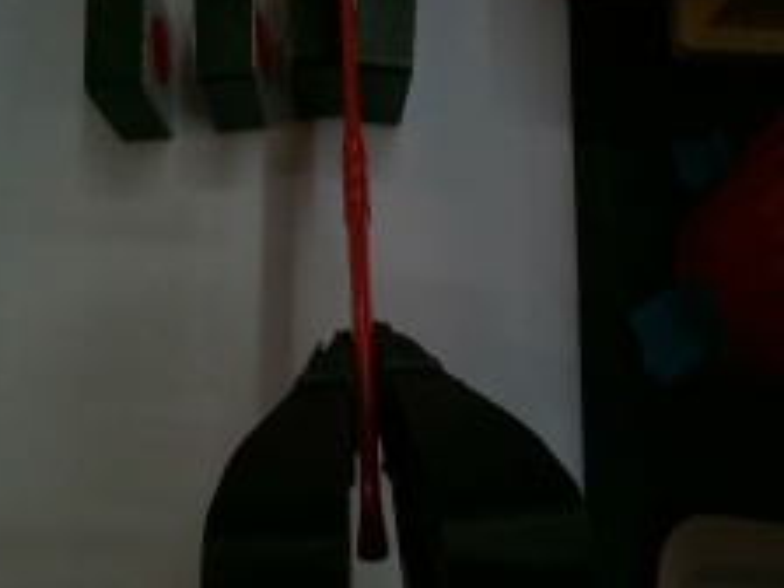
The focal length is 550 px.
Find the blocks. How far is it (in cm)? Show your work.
Location: (232, 36)
Edge pixels: (198, 44), (253, 39)
Size in pixels = sqrt((253 - 198)**2 + (44 - 39)**2) = 55 px
True size ~ 1.6 cm
Depth = focal length * true size / size in pixels = 550 * 1.6 / 55 = 16.0 cm
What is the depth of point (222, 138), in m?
0.193
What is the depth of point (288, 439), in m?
0.090
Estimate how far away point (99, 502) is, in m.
0.181
